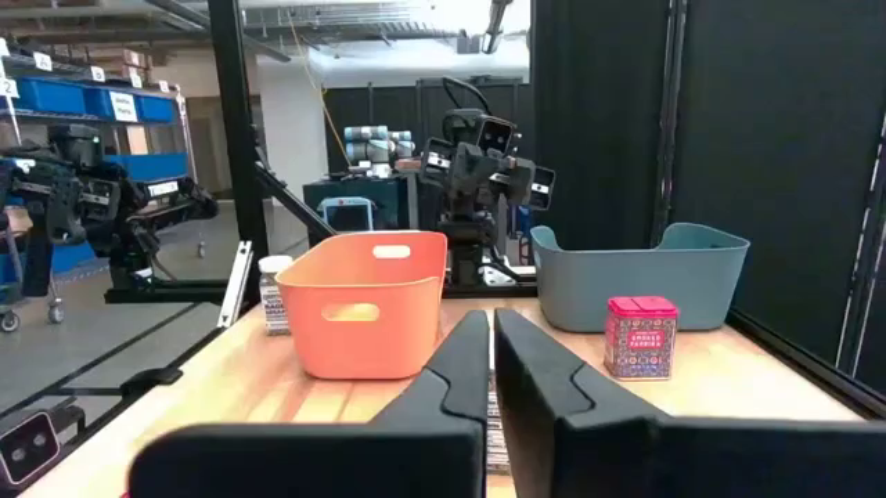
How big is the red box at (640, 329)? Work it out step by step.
Real span ≈ 8.7 cm
Opposite edges: (639, 377), (642, 297)
Span in pixels = √((642 - 639)² + (377 - 297)²) = 80 px
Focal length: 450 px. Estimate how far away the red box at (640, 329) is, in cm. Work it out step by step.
Distance from the camera = focal length · real span / span in pixels = 450 · 8.7 / 80 = 48.9 cm
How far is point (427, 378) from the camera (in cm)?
7.0
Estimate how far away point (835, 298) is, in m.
1.151
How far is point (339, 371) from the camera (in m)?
0.495
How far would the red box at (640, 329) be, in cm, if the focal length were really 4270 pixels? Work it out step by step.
Distance from the camera = focal length · real span / span in pixels = 4270 · 8.7 / 80 = 464.4 cm
